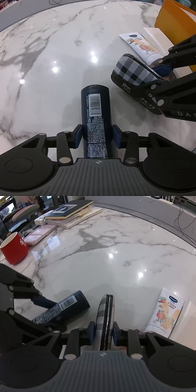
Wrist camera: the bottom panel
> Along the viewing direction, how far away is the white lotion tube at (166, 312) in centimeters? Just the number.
16.5
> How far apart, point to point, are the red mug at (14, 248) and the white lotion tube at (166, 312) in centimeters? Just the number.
43.3
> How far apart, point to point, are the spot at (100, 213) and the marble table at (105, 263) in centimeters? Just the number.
34.3
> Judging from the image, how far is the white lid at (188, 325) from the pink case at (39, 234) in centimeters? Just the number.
53.1
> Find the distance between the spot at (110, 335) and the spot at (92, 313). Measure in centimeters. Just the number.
9.4
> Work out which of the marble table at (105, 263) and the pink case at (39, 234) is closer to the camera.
marble table
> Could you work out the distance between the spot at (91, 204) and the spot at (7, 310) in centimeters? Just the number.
55.7
